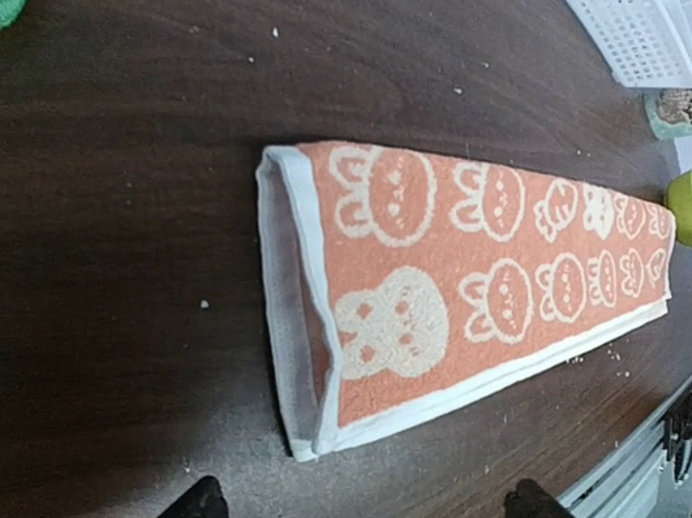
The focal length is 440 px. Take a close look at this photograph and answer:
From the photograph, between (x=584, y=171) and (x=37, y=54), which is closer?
(x=37, y=54)

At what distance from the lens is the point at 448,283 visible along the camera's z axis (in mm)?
212

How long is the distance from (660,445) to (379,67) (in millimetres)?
532

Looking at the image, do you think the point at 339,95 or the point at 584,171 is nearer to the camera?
the point at 339,95

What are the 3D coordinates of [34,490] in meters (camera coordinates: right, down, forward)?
(-0.106, 0.076, 0.108)

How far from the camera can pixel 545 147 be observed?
303mm

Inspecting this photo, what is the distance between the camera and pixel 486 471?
0.740 ft

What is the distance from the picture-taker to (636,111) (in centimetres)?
47.7

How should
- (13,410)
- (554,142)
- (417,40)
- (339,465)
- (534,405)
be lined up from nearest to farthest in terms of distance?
(13,410) < (339,465) < (417,40) < (534,405) < (554,142)

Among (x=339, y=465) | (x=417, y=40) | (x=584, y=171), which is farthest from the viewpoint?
(x=584, y=171)

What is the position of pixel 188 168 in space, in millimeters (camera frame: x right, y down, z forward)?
(-59, -34, 155)

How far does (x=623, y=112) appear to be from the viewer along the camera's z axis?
436 millimetres

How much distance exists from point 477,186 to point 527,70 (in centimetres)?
15.7

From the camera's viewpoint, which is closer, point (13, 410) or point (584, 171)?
point (13, 410)

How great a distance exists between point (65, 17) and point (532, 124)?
0.298 metres

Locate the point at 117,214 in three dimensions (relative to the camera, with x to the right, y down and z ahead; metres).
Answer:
(-0.080, -0.016, 0.139)

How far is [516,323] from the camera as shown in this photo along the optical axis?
9.52 inches

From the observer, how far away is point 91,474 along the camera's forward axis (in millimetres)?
121

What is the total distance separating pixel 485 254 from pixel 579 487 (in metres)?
0.226

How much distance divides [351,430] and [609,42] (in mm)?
489

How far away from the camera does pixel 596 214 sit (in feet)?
1.045

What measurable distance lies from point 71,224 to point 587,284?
32.7 cm

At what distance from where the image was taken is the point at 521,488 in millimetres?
83
